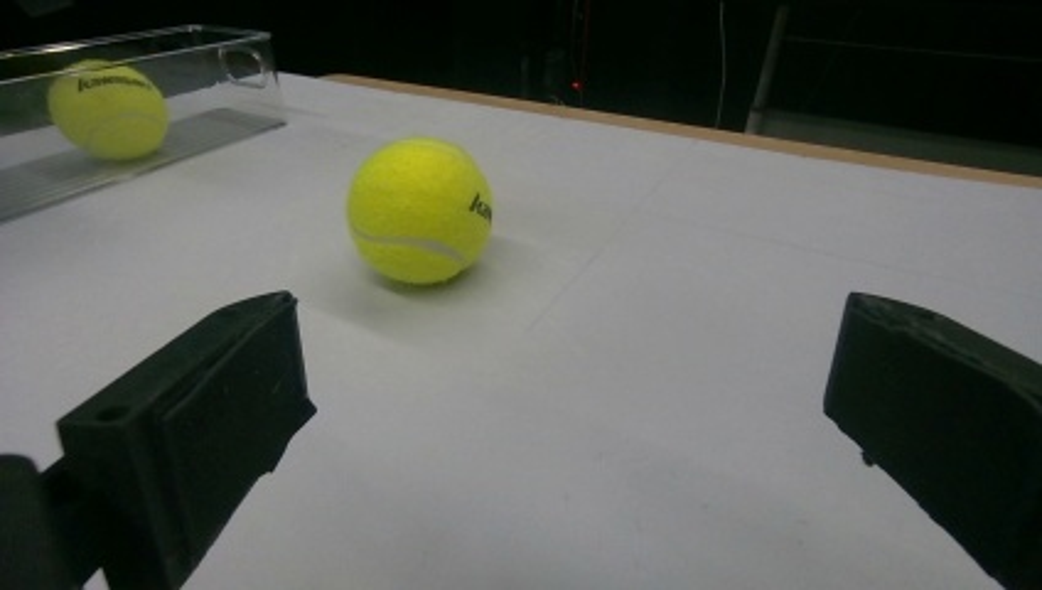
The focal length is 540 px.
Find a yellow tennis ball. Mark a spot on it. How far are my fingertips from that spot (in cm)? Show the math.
Where the fingertips would meet: at (562, 326), depth ≈ 11.2 cm
Yellow tennis ball: at (106, 109), depth ≈ 34.4 cm
Ahead = object depth − fingertip depth = 34.4 − 11.2 = 23.2 cm
Right of the fingertips ≈ -27.7 cm
Down from the fingertips ≈ -12.7 cm
Straight-line distance = √(ahead² + right² + down²) = √(23.2² + (-27.7)² + (-12.7)²) = 38.3 cm
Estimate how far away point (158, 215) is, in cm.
31.8
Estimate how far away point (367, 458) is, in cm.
17.2
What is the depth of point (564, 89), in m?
1.787
